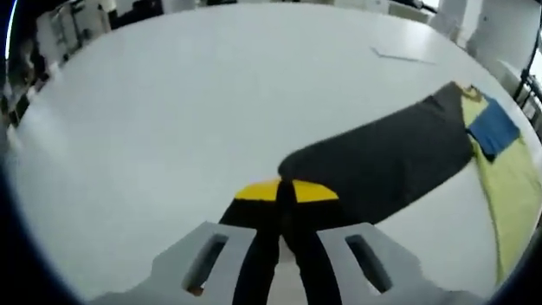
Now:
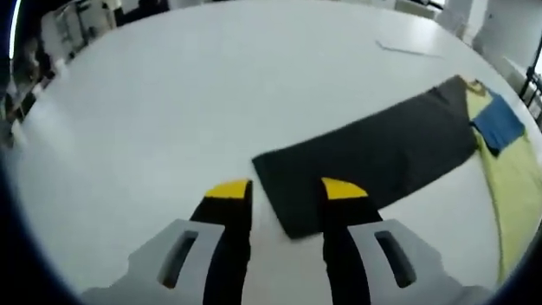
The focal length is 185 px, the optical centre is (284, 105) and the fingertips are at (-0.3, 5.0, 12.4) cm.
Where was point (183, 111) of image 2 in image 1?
[179, 118]
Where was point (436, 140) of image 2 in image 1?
[433, 149]
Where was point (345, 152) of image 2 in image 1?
[342, 162]
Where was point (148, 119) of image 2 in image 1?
[144, 125]
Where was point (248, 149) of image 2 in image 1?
[249, 156]
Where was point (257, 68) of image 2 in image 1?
[253, 76]
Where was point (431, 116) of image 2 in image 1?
[427, 124]
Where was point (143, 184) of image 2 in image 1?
[143, 191]
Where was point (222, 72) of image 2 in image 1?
[217, 79]
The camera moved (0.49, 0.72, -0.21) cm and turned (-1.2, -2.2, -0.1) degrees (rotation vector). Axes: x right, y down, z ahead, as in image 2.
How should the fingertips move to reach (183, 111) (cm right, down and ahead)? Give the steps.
Same point in image 1: (179, 118)
Lens distortion: too large to triangulate
Estimated depth ≈ 24.3 cm
Right of the camera ≈ -14.9 cm
Down from the camera ≈ 0.9 cm
Offset = (right, down, depth) − fingertips = (-14.9, 0.9, 24.3) − (-0.3, 5.0, 12.4) = (-14.6, -4.1, 11.9) cm
Is that point where the fingertips would close? no
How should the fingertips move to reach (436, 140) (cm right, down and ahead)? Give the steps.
Same point in image 1: (433, 149)
Lens distortion: too large to triangulate
Estimated depth ≈ 18.3 cm
Right of the camera ≈ 20.7 cm
Down from the camera ≈ 4.8 cm
Offset = (right, down, depth) − fingertips = (20.7, 4.8, 18.3) − (-0.3, 5.0, 12.4) = (21.0, -0.2, 5.9) cm
Is that point where the fingertips would close? no
